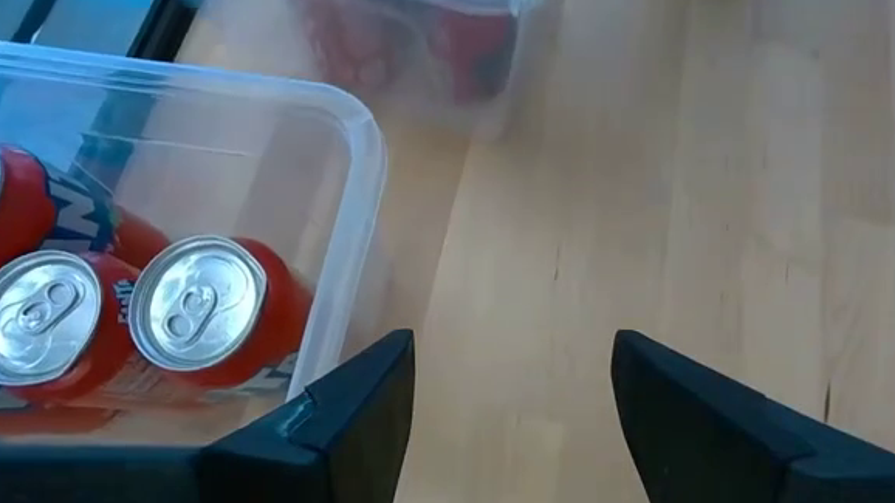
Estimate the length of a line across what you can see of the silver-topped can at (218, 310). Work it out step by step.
True span: about 5.7 cm
Edge pixels: (198, 385), (238, 239)
Span in the image = sqrt((238 - 198)^2 + (385 - 239)^2) = 151 px
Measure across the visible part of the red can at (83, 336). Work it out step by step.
True span: about 6.0 cm
Edge pixels: (80, 405), (87, 253)
Span in the image = sqrt((87 - 80)^2 + (405 - 253)^2) = 152 px
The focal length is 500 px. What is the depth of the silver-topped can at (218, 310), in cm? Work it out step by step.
Distance from the camera = focal length * true span / span in the image = 500 * 5.7 / 151 = 18.9 cm
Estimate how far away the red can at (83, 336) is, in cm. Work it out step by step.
Distance from the camera = focal length * true span / span in the image = 500 * 6.0 / 152 = 19.7 cm
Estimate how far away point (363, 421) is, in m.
0.07
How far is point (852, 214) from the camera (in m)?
0.32
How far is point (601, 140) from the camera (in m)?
0.34
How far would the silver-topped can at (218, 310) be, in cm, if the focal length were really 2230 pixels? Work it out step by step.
Distance from the camera = focal length * true span / span in the image = 2230 * 5.7 / 151 = 84.2 cm
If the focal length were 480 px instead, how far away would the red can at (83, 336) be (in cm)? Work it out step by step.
Distance from the camera = focal length * true span / span in the image = 480 * 6.0 / 152 = 18.9 cm
